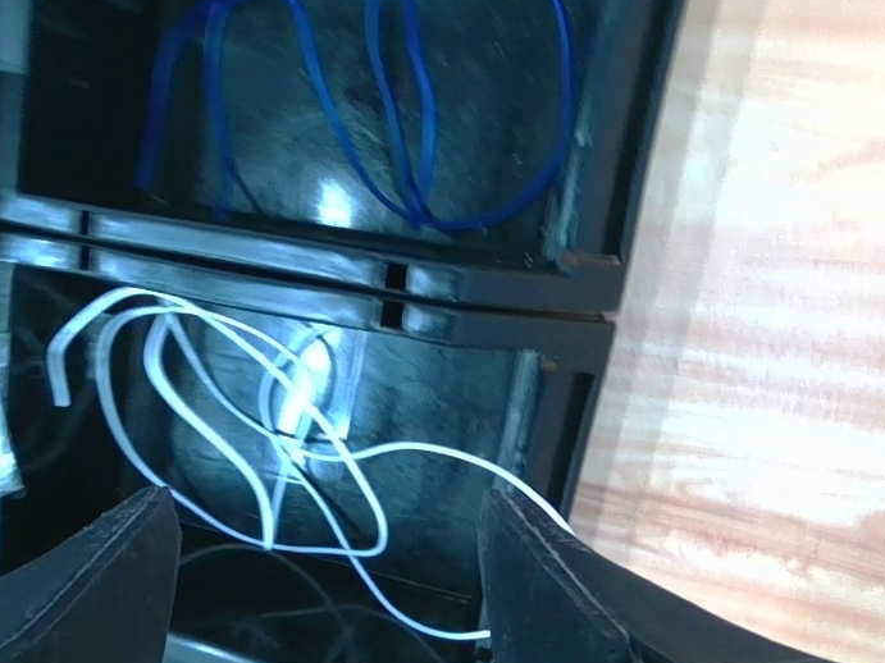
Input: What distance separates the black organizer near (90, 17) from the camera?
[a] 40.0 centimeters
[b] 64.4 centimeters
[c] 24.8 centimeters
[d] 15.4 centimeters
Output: c
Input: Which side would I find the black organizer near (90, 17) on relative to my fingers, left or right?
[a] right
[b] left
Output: b
